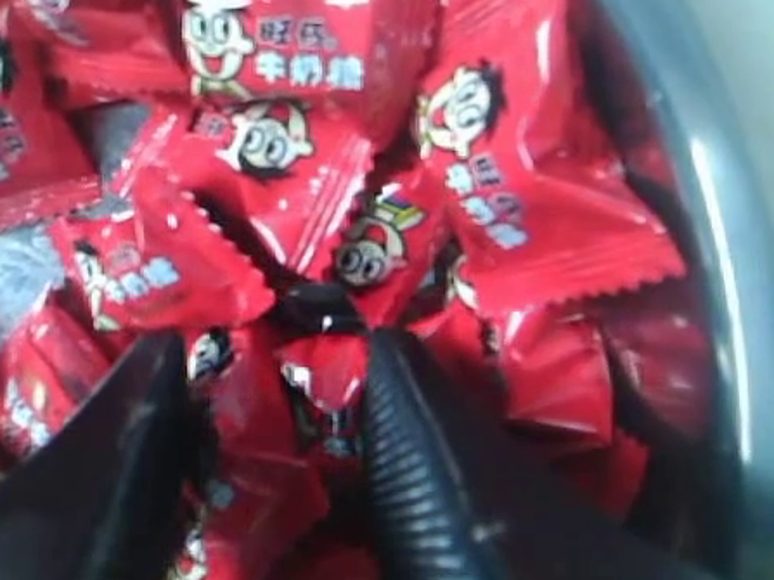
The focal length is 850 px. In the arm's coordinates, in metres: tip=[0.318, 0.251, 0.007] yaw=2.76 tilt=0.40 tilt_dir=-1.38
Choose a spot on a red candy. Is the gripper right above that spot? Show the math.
Red candy: at (553, 225)
Spot straight below the gripper: (279, 391)
Offset right in the picture ≈ 0.035 m
Offset up in the picture ≈ 0.025 m
Picture right, in the arm's axes = (cos(yaw), sin(yaw)) = (cos(2.76), sin(2.76)) = (-0.928, 0.372)
Picture up, in the arm's axes = (-sin(yaw), cos(yaw)) = (-0.372, -0.928)
Move = offset right · picture right + offset up · picture up = 0.035 · (-0.928, 0.372) + 0.025 · (-0.372, -0.928) = (-0.042, -0.010) m
New position = tip + move = (0.318, 0.251) + (-0.042, -0.010) = (0.276, 0.241) m
Distance to move = √((-0.042)² + (-0.010)²) = 0.043 m
Lined up (within 0.02 m)? 0.043 ≥ 0.02, so no
